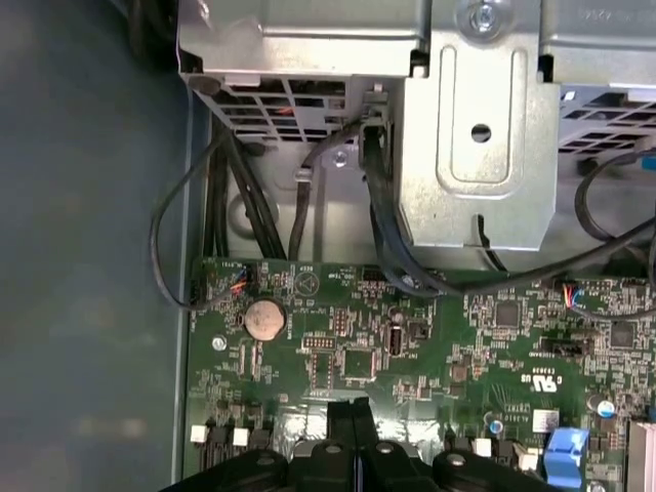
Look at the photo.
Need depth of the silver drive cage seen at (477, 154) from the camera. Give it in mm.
About 124 mm
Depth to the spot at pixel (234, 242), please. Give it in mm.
About 226 mm
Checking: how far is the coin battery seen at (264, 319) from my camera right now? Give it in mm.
About 203 mm
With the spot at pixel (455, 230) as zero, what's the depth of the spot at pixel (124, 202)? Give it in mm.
About 24 mm
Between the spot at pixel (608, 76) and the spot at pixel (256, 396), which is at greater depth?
The spot at pixel (256, 396)
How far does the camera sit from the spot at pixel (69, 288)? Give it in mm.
About 120 mm
